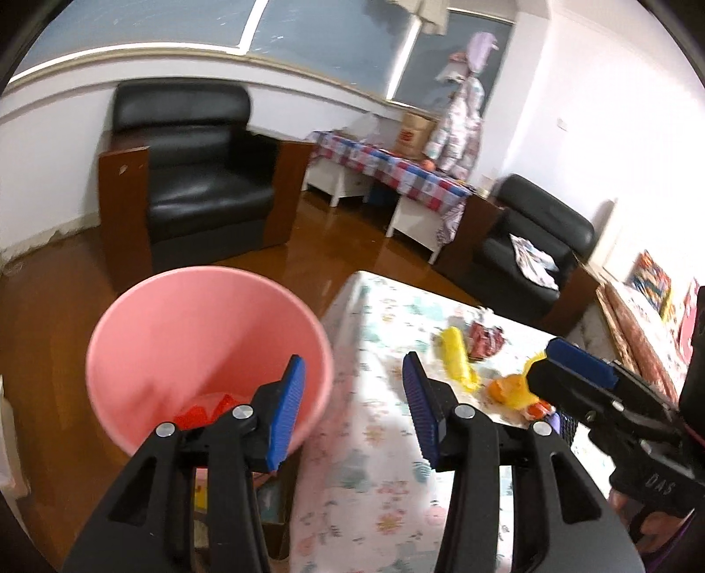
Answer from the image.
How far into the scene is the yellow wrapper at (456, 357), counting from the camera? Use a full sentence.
Measured from the camera, the yellow wrapper at (456, 357) is 0.309 metres away.

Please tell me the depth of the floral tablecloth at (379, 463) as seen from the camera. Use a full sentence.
The floral tablecloth at (379, 463) has a depth from the camera of 0.203 metres.

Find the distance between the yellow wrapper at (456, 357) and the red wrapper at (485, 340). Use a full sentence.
distance from the yellow wrapper at (456, 357) to the red wrapper at (485, 340) is roughly 0.069 metres

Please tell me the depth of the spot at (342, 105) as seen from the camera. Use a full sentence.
The distance between the camera and the spot at (342, 105) comes out to 1.880 metres.

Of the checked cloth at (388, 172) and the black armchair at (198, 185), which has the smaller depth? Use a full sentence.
Between the black armchair at (198, 185) and the checked cloth at (388, 172), the nearer to the camera turns out to be the black armchair.

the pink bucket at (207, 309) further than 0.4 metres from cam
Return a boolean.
false

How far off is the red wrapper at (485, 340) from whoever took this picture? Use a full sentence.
From the lens, the red wrapper at (485, 340) is about 0.345 metres away.

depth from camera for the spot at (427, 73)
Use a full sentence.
The spot at (427, 73) has a depth from the camera of 1.838 metres.

